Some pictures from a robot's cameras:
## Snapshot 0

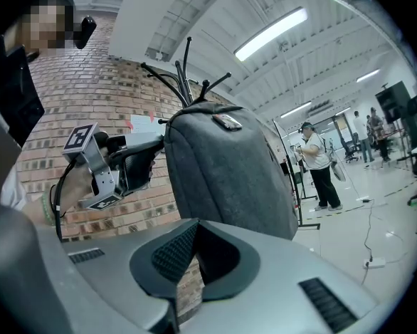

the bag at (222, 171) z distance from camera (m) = 0.161
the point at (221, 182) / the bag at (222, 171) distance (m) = 0.018
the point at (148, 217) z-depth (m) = 0.543
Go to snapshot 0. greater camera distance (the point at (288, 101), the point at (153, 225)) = point at (288, 101)
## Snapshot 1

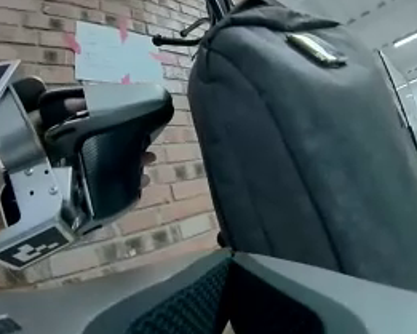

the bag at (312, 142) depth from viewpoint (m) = 0.166
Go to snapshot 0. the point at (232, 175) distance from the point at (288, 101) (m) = 4.031
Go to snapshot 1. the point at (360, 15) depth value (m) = 2.480
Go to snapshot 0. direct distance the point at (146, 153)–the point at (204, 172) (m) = 0.124
